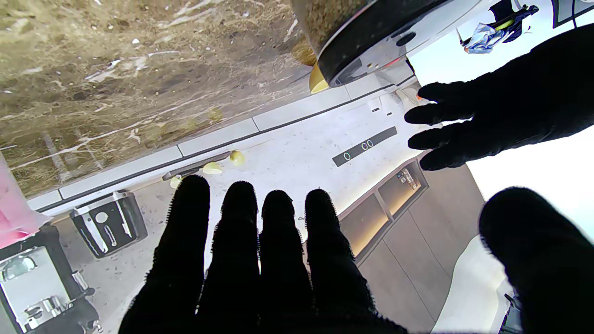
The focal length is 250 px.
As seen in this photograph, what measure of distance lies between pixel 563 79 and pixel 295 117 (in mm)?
694

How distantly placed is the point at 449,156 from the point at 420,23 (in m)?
0.159

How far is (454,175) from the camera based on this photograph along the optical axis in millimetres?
1261

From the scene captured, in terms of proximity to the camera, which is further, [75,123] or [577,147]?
[577,147]

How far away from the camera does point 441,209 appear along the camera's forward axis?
1.090 meters

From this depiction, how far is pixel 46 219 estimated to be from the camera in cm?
19.2

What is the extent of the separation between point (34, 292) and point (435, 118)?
0.668m

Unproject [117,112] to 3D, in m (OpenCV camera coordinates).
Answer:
(-0.178, -0.055, 0.263)

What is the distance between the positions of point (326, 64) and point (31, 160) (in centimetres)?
33.7

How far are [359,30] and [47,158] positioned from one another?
0.364 m

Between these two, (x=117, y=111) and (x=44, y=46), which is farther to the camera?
(x=117, y=111)

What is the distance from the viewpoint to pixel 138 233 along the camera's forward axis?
1.721ft

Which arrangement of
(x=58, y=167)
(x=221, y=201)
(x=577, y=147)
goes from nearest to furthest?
1. (x=58, y=167)
2. (x=221, y=201)
3. (x=577, y=147)

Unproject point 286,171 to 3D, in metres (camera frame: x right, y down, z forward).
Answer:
(-0.006, 0.016, 0.759)

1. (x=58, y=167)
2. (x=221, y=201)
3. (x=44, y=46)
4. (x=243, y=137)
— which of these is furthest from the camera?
(x=243, y=137)

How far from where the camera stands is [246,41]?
246 millimetres

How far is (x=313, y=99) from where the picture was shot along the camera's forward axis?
3.045 ft

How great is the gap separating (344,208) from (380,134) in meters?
0.429

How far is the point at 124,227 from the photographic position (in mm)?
517

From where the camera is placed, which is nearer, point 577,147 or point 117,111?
point 117,111

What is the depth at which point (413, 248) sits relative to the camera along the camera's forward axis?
2.974ft

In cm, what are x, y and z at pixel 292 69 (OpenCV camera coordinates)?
(0.6, -15.1, 39.7)

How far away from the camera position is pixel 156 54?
198mm
